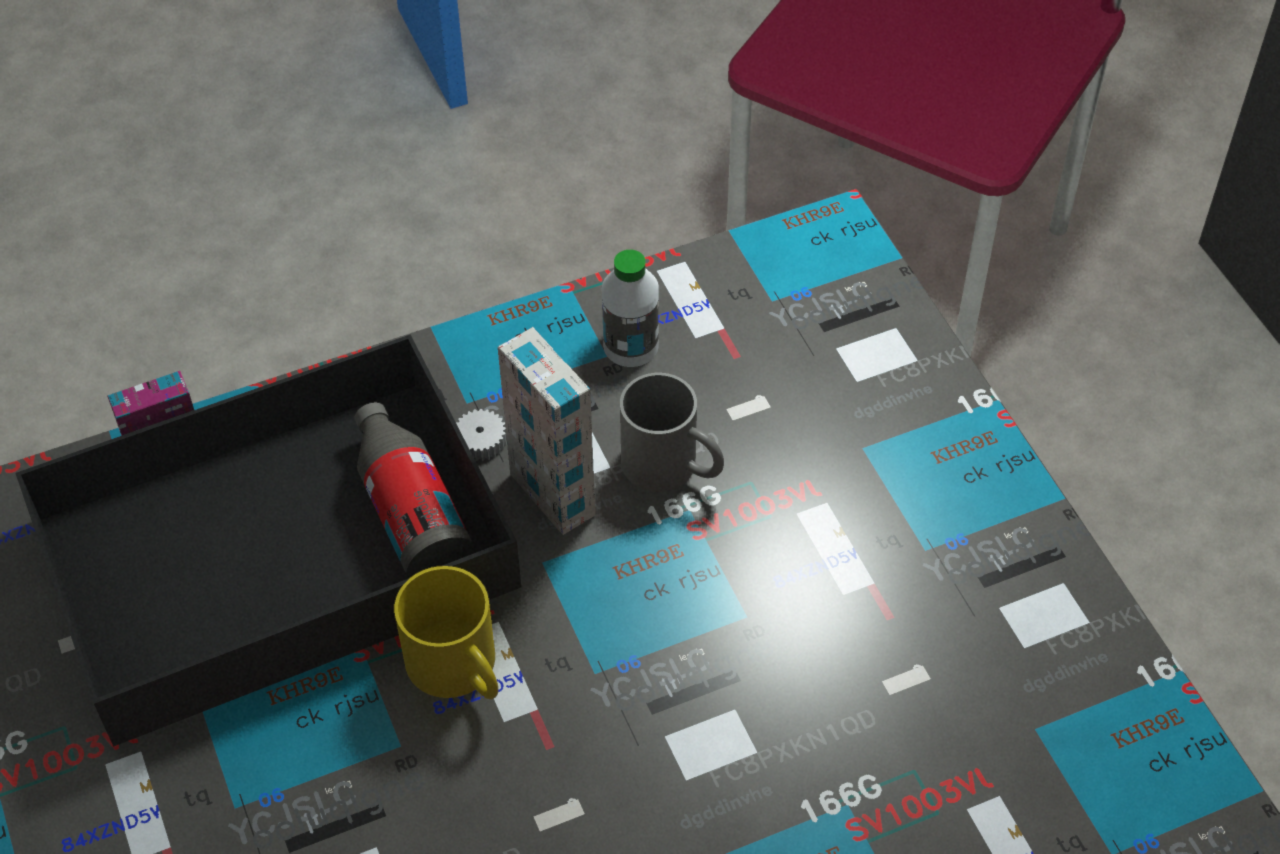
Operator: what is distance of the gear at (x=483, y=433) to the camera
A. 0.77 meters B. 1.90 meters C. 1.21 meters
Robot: B
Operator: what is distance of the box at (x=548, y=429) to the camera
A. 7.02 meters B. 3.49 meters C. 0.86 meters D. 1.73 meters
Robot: D
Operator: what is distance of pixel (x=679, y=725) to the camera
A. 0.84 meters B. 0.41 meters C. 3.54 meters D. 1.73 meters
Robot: D
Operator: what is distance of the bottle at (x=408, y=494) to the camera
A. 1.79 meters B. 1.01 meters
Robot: A
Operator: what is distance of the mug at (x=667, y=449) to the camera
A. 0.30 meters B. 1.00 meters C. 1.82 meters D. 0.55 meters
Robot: C
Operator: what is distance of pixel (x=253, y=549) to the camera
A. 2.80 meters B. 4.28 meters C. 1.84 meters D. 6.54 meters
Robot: C
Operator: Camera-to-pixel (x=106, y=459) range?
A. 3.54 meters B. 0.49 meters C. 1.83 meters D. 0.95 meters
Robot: C
